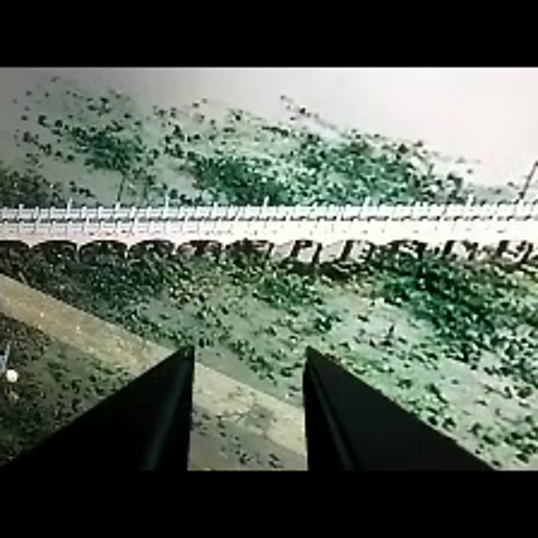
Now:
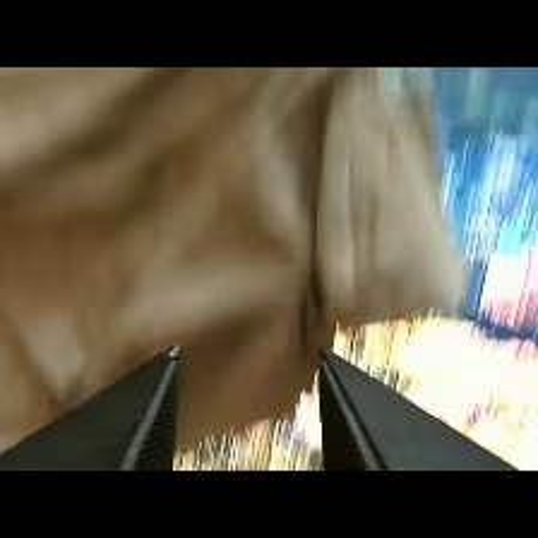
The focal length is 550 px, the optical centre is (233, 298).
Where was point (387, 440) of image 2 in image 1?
on the gripper
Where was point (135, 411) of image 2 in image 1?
on the gripper
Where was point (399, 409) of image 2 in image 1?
on the gripper
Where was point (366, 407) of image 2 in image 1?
on the gripper
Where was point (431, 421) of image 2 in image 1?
on the gripper
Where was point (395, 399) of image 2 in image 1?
on the gripper
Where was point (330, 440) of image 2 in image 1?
on the gripper
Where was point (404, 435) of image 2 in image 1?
on the gripper
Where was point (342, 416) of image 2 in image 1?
on the gripper
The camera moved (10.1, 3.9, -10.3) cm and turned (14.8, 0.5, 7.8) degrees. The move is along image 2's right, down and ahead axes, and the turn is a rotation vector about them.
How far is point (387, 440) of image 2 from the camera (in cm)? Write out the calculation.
In image 1: it moves with the camera, so can't triangulate
Depth ≈ 10.9 cm
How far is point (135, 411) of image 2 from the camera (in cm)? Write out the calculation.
In image 1: it moves with the camera, so can't triangulate
Depth ≈ 12.0 cm
